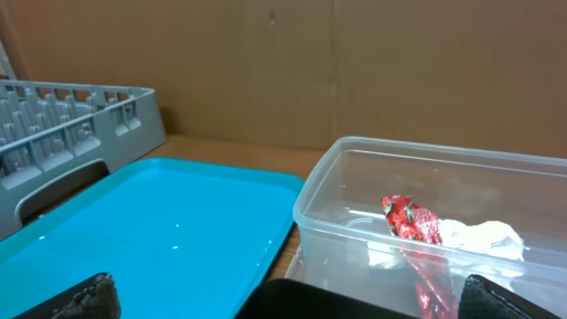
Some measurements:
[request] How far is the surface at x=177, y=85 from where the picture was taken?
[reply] Approximately 70.4 cm
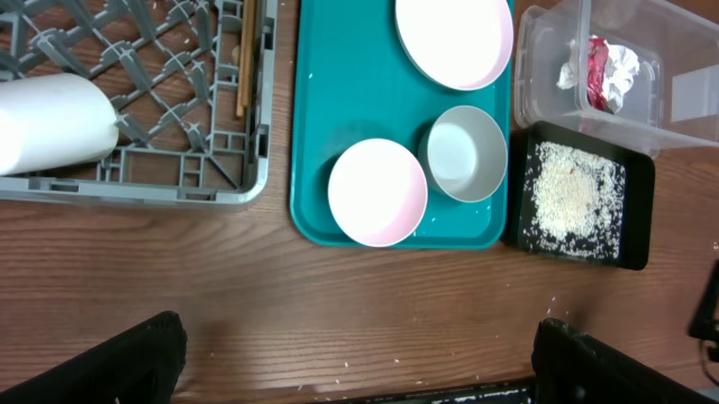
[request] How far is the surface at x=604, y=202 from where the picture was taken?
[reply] Approximately 60.2 cm
